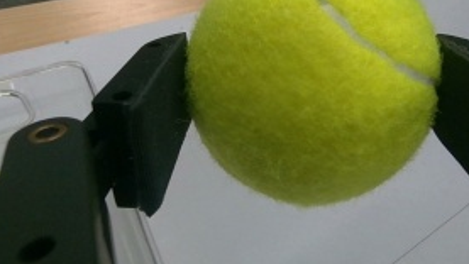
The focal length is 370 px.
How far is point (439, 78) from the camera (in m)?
0.100
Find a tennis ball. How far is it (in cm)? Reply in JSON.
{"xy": [314, 61], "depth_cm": 8.1}
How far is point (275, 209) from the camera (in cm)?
25.4
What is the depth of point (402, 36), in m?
0.087
